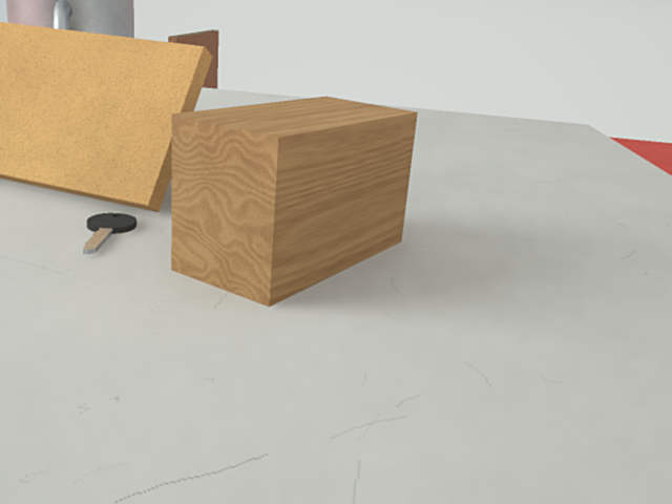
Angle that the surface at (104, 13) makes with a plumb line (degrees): 0
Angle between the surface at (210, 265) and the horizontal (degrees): 90
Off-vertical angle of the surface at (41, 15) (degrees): 0
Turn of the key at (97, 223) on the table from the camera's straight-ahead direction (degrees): 6
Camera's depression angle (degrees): 20
